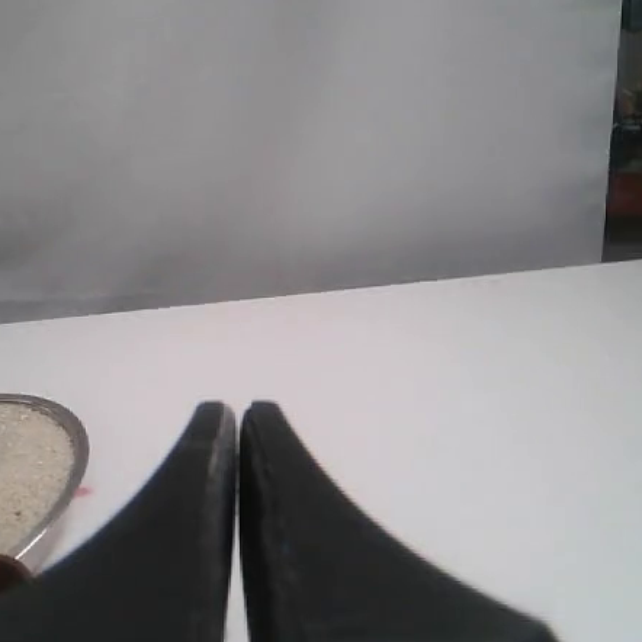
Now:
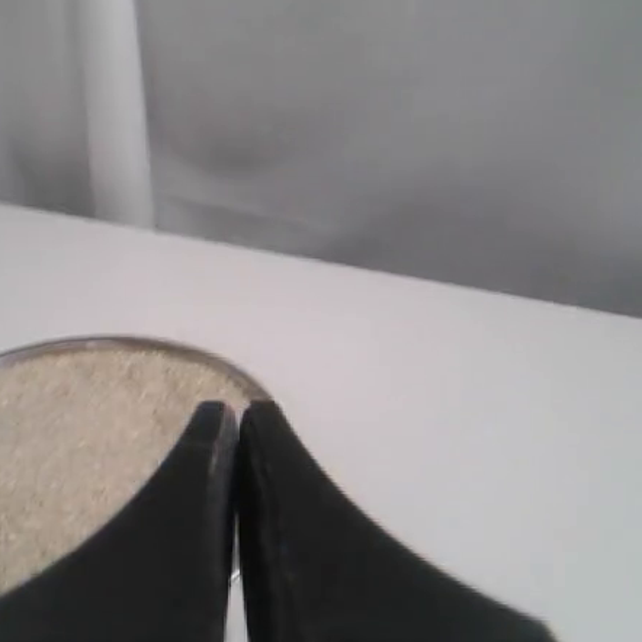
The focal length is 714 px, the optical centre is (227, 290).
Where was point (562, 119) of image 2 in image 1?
[239, 164]
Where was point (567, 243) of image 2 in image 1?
[273, 254]
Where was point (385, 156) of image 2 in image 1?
[122, 221]
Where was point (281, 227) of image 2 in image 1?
[54, 302]
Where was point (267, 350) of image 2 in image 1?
[59, 387]
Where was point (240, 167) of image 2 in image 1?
[4, 260]
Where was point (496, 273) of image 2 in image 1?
[233, 291]
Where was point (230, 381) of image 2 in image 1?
[28, 408]
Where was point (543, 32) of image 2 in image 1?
[206, 105]
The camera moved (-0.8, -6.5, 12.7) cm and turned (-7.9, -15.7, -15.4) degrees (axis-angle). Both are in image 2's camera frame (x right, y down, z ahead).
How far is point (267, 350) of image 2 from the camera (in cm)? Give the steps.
In image 1: (59, 387)
Lens distortion: small
Without the rotation = (59, 387) rotated by (7.9, 15.7, 15.4) degrees = (250, 267)
Parallax in y = 267 - 350 = -83 px
Pixels from centre = 267 - 290 = -23 px
Depth = (focal length · move down - pixels from centre · move ahead) / parallax = (714 · (-6.5) - (-23) · 12.7) / (-83) = (-4641 - (-292.1)) / (-83) = -4348.9 / (-83) = 52.4 cm
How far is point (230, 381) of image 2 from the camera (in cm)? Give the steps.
In image 1: (28, 408)
Lens distortion: small
Without the rotation = (28, 408) rotated by (7.9, 15.7, 15.4) degrees = (218, 278)
Parallax in y = 278 - 381 = -103 px
Pixels from centre = 278 - 290 = -12 px
Depth = (focal length · move down - pixels from centre · move ahead) / parallax = (714 · (-6.5) - (-12) · 12.7) / (-103) = (-4641 - (-152.4)) / (-103) = -4488.6 / (-103) = 43.6 cm
